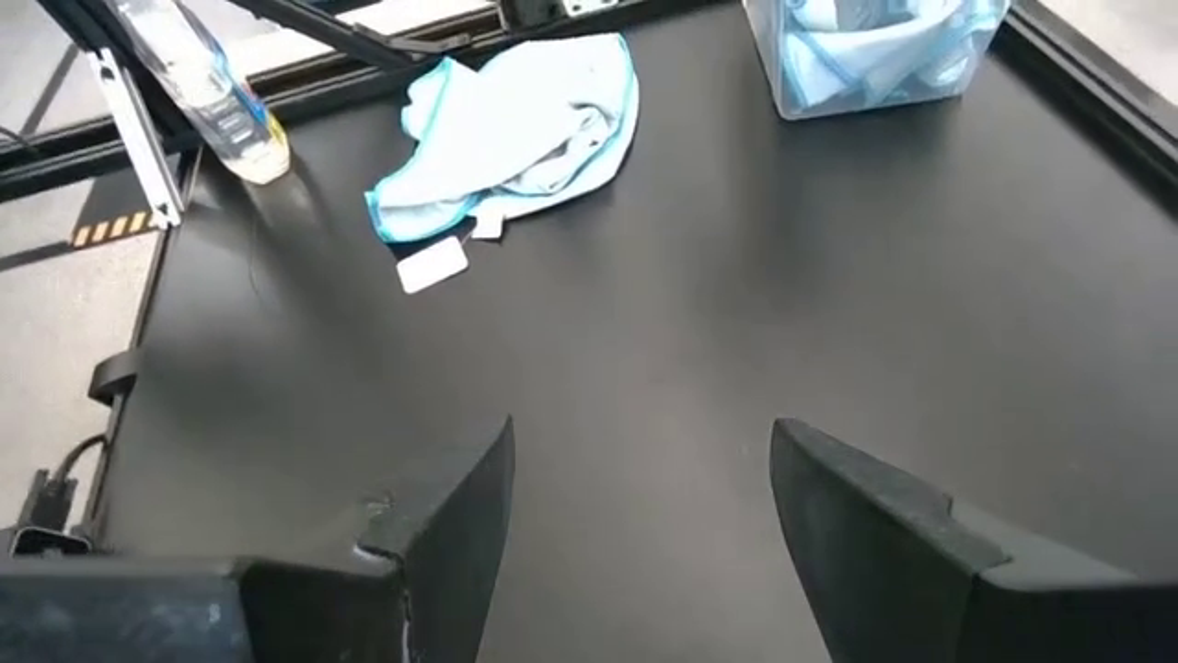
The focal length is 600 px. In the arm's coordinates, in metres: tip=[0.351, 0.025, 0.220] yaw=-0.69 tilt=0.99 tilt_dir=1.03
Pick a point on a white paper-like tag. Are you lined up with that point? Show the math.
White paper-like tag: pixel (438, 260)
Spot straight below the gripper: (710, 630)
Offset right in the image ≈ -0.176 m
Offset up in the image ≈ 0.258 m
Image right, in the arm's axes = (cos(yaw), sin(yaw)) = (cos(-0.69), sin(-0.69)) = (0.771, -0.637)
Image up, in the arm's axes = (-sin(yaw), cos(yaw)) = (0.637, 0.771)
Move = offset right * image right + offset up * image up = -0.176 * (0.771, -0.637) + 0.258 * (0.637, 0.771) = (0.029, 0.311) m
Target = tip + move = (0.351, 0.025) + (0.029, 0.311) = (0.380, 0.336) m
Distance to move = sqrt(0.029^2 + 0.311^2) = 0.312 m
Lined up (within 0.02 m)? 0.312 >= 0.02, so no
